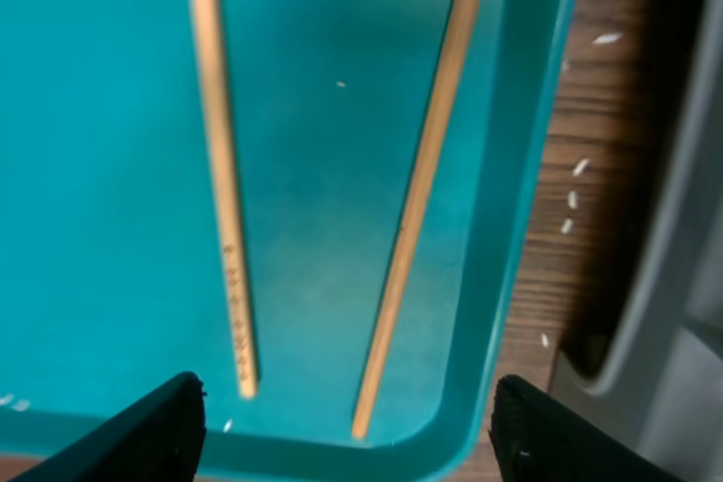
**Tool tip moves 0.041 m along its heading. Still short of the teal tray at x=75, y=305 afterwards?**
Yes.

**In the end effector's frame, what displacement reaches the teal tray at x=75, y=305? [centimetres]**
left 11.9 / down 3.3 / forward 8.6

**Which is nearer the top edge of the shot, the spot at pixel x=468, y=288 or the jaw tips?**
The spot at pixel x=468, y=288.

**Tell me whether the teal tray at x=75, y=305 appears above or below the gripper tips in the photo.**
Above.

